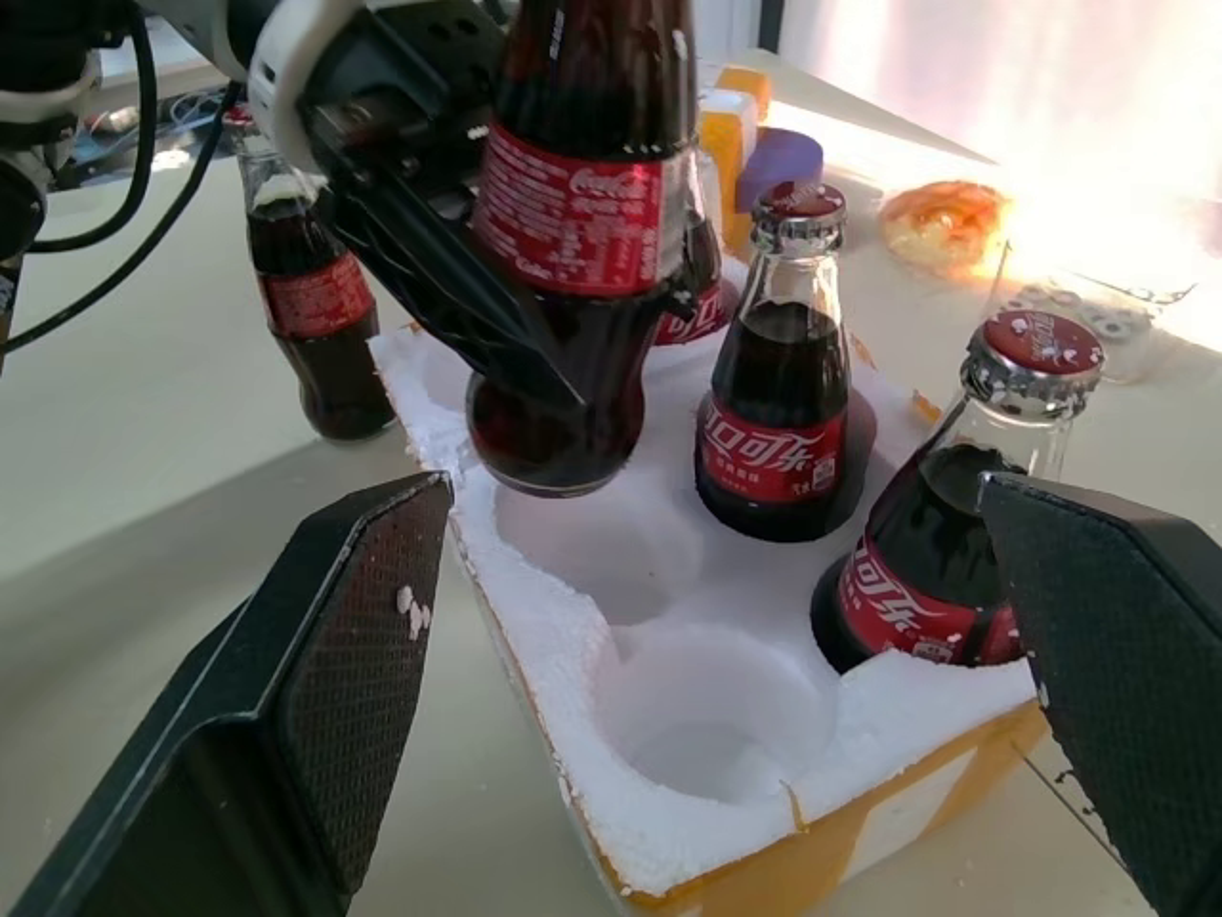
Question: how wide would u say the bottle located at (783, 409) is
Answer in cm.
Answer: My estimate is 4.4 centimetres.

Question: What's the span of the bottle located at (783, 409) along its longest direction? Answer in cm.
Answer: Roughly 12.5 centimetres at its longest.

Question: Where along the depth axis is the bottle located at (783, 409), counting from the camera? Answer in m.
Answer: It's 0.252 metres away.

